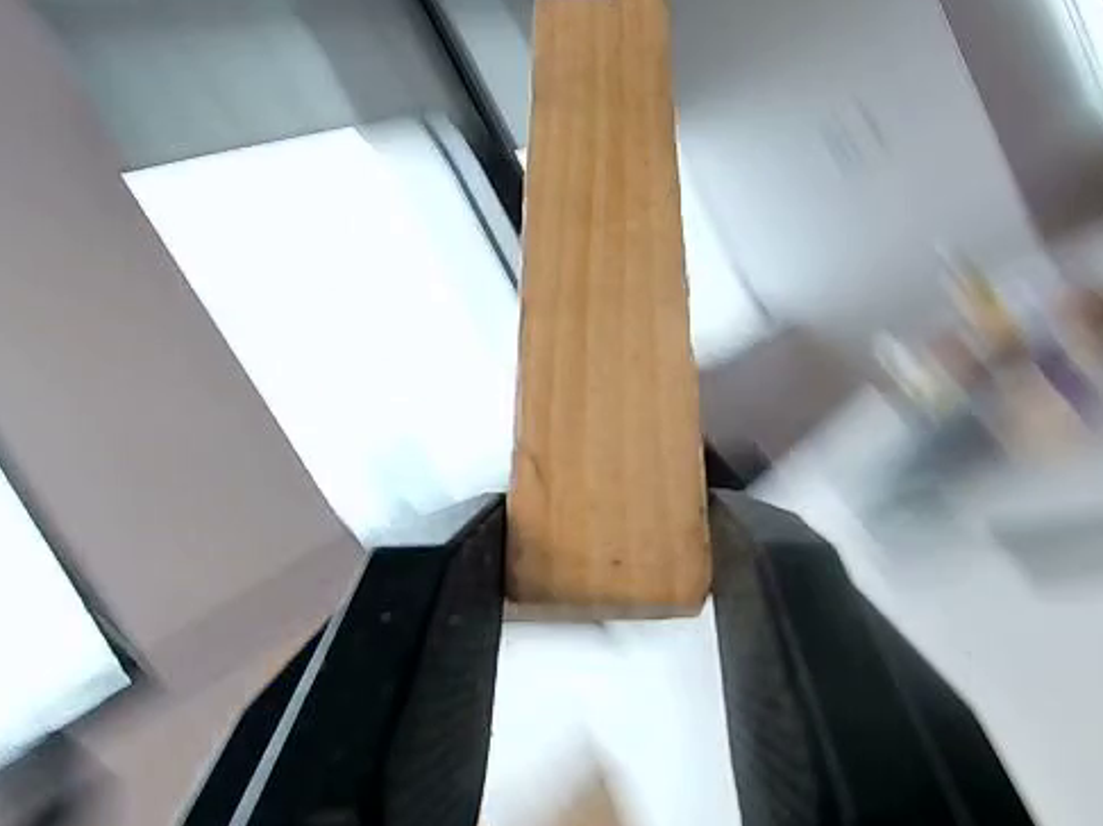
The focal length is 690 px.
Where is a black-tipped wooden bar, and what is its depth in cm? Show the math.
Pixel: (598, 275)
Edge pixels: (520, 281), (686, 281)
Size in pixels = 686 - 520 = 166 px
Actual size: about 2.8 cm
Depth = focal length * actual size / size in pixels = 690 * 2.8 / 166 = 11.6 cm
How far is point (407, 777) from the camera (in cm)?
6.0
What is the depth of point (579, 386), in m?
0.107
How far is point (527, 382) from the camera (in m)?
0.108
